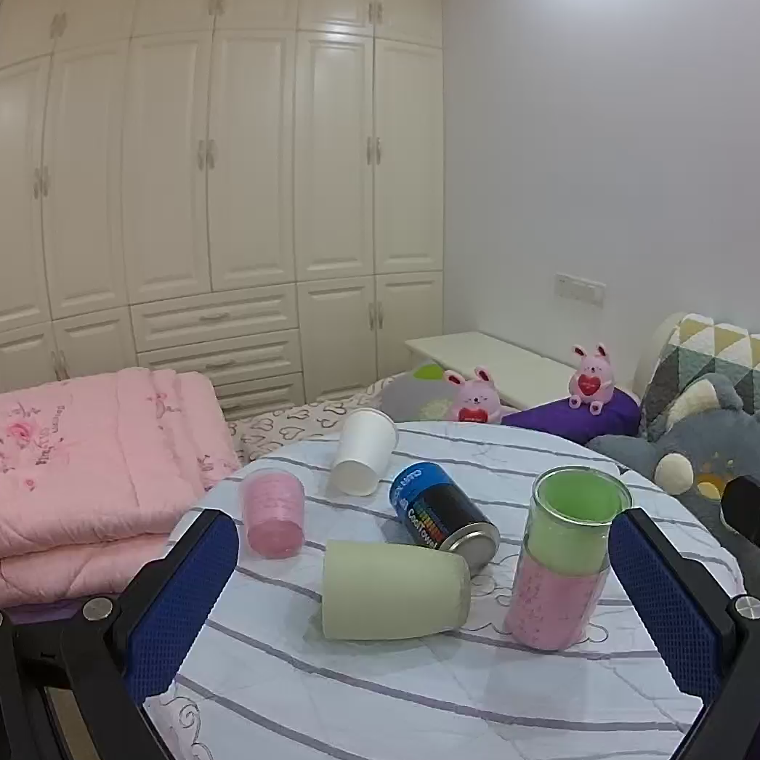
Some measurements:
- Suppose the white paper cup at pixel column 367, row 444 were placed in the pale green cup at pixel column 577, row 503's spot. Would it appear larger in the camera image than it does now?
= yes
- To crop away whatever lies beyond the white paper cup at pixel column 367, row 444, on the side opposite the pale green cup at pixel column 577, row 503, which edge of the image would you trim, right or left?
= left
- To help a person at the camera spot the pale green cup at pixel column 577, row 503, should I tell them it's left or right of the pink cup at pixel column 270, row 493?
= right
